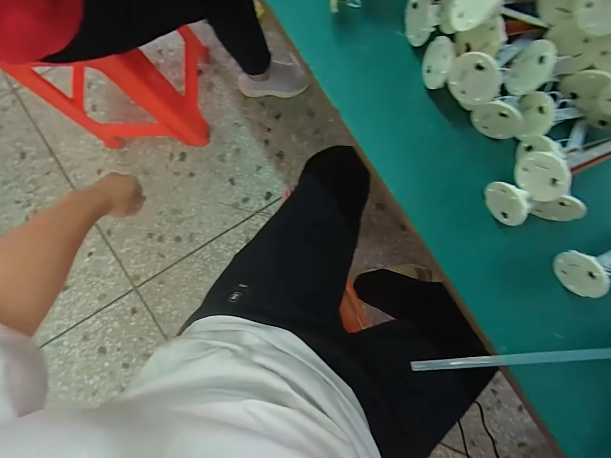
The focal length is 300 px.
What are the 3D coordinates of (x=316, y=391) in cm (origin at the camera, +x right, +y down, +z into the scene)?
(1.2, 17.9, 32.5)

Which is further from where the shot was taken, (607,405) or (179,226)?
(179,226)

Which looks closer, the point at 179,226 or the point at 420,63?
the point at 420,63

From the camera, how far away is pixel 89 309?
1.019 meters

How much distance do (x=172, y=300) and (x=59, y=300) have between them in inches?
15.64

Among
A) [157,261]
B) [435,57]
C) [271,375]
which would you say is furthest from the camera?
[157,261]

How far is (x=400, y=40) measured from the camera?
0.918ft

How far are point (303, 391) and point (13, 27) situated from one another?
2.027 feet

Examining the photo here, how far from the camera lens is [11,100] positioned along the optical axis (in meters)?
1.088

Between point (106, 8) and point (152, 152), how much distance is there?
559mm

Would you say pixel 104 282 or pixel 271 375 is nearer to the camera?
pixel 271 375

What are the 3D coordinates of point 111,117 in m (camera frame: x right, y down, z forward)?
(-0.690, -0.395, 1.051)

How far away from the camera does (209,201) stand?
1.031 m

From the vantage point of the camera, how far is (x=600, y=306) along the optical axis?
10.04 inches

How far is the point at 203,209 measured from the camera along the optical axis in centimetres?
102.4

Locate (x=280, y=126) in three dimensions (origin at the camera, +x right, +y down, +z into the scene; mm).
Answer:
(-88, -365, 1057)

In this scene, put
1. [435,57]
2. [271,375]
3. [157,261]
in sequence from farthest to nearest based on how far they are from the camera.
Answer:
[157,261]
[271,375]
[435,57]

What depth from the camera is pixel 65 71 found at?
41.91 inches

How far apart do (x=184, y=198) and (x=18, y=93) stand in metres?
0.753

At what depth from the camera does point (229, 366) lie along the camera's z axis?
0.974ft

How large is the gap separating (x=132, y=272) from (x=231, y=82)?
75.3cm

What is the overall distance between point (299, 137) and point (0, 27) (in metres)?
0.753

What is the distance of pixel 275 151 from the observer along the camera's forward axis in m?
1.045
